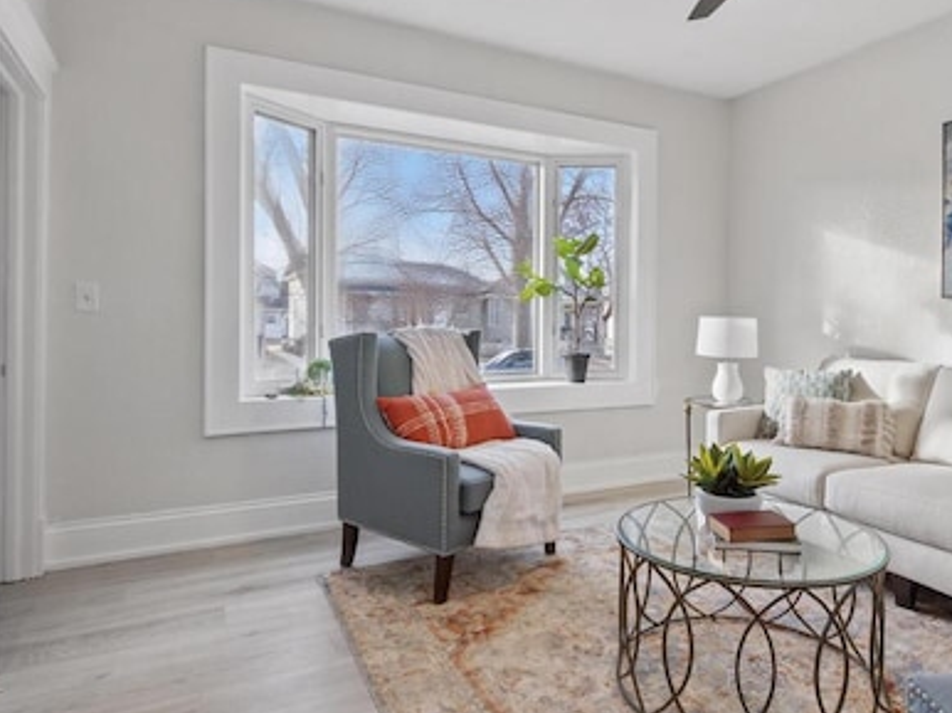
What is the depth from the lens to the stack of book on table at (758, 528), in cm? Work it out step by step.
Edges: (707, 525), (796, 531)
Actual span across the view ≈ 23.2 cm
Span in the image = sqrt((796 - 707)^2 + (531 - 525)^2) = 89 px
Focal length ≈ 710 px
Distance from the camera = focal length * actual span / span in the image = 710 * 23.2 / 89 = 185.1 cm
